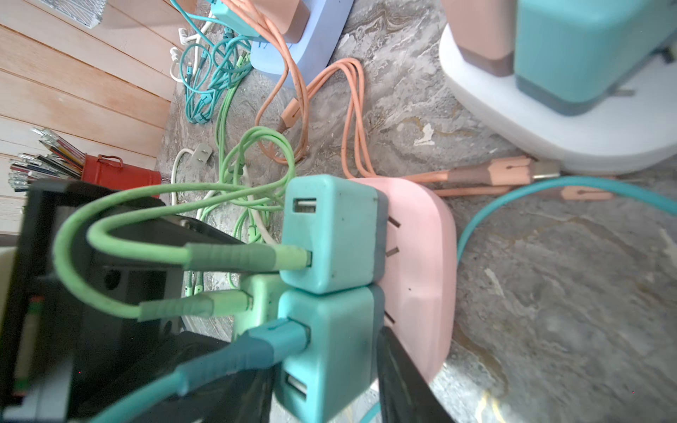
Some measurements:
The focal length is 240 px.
Operator: If the mint green plug near (262, 293) shifted slightly right in the frame, would the horizontal distance between the mint green plug near (262, 293) and the pink power strip near (421, 256) shrink?
Robot: yes
Operator: Pushing the mint green plug near (262, 293) away from the pink power strip near (421, 256): left or right, camera view?
Robot: left
